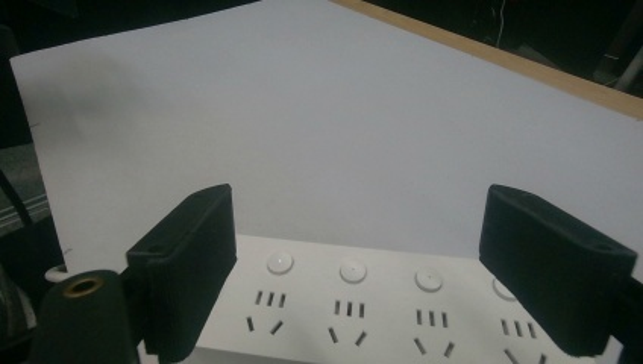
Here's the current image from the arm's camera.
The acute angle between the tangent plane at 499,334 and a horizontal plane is 0°.
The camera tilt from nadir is 45°.
